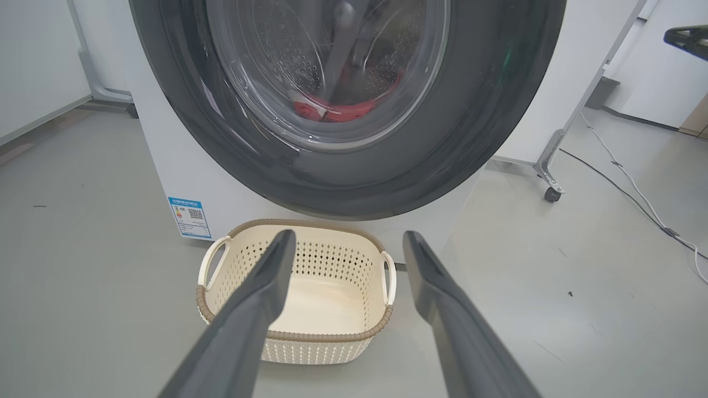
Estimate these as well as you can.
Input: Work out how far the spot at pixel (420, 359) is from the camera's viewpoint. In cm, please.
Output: approximately 50.7 centimeters
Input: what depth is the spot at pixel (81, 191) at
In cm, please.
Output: approximately 70.5 centimeters
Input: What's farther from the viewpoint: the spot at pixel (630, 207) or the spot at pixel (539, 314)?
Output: the spot at pixel (630, 207)
